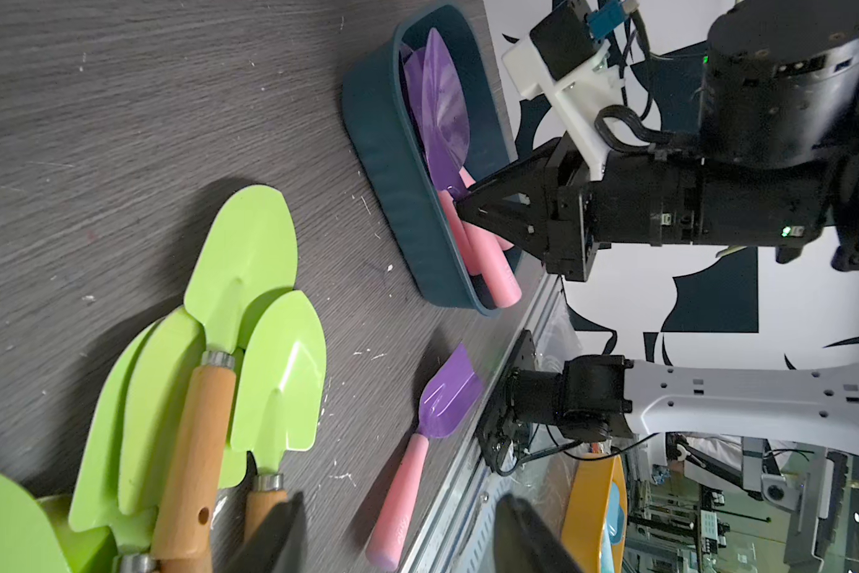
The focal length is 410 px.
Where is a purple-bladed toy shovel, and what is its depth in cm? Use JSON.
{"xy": [450, 395], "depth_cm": 41.2}
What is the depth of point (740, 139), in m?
0.20
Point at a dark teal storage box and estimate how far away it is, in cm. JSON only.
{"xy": [376, 119], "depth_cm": 29.8}
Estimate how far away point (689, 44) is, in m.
0.55
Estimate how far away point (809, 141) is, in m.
0.19
